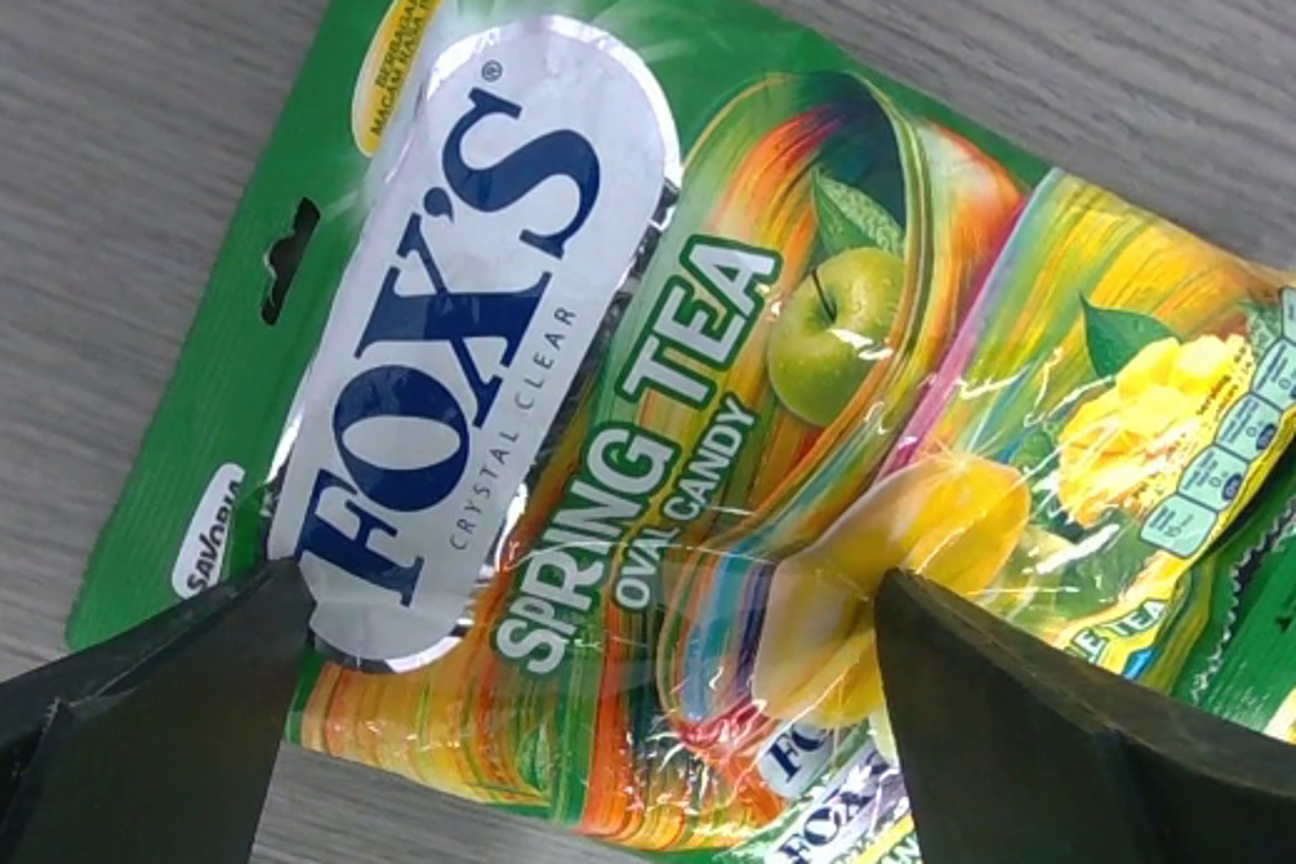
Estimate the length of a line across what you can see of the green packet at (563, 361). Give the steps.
Real span ≈ 15.1 cm
Endpoints: (238, 215), (1162, 631)
Span in pixels = √((1162 − 238)² + (631 − 215)²) = 1013 px
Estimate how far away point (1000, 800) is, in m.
0.103
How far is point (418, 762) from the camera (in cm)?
14.5
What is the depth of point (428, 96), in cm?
12.4
